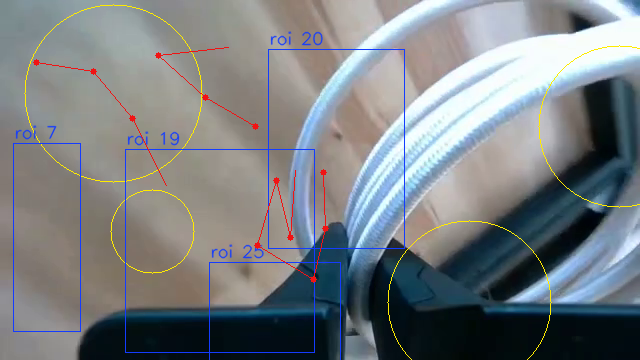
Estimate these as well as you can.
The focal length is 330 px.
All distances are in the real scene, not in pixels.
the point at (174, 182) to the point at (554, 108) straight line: 21 centimeters
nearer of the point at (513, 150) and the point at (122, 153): The point at (122, 153)
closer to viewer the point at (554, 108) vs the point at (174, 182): The point at (174, 182)
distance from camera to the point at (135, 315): 3 centimeters
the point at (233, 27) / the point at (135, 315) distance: 12 centimeters
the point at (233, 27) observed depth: 13 centimeters
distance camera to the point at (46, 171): 13 centimeters
